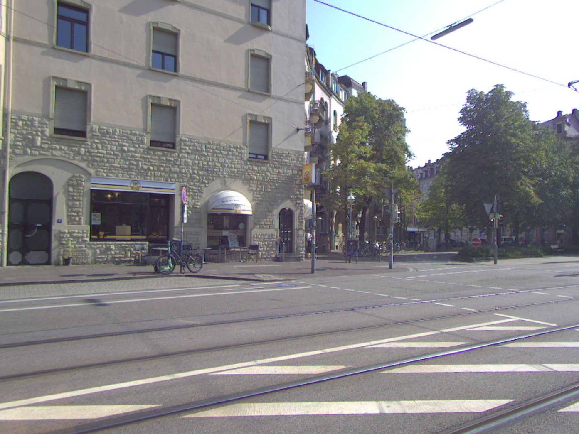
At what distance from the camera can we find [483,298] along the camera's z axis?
9.36 m

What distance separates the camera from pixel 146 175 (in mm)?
18473

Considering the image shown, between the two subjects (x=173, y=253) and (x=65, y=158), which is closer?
(x=173, y=253)

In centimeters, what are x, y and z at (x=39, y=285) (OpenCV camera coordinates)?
(-737, 195, 1201)

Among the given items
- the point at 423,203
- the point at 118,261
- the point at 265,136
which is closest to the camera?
the point at 118,261

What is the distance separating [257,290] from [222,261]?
760cm

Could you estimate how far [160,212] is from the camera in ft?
79.0

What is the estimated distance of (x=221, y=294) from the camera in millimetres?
10610

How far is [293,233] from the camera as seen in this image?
22589 millimetres

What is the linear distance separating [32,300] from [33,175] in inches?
346

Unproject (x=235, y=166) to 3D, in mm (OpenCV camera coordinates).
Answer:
(-2784, -2456, 20820)

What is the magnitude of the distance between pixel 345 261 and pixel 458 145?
15576mm

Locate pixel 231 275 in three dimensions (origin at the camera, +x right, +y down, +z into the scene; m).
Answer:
(-2.10, 2.06, 14.79)

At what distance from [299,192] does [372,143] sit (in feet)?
51.3

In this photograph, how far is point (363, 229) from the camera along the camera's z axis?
48.9 meters

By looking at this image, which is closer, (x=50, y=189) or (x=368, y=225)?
(x=50, y=189)

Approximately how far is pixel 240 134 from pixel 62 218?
9058 mm

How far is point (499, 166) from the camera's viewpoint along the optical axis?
30647 mm

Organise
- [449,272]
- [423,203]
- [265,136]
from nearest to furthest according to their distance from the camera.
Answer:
[449,272] → [265,136] → [423,203]

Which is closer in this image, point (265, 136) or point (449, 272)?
point (449, 272)

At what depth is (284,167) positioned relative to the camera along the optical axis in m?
22.5

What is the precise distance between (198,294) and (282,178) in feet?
41.2

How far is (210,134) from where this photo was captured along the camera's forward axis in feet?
66.1
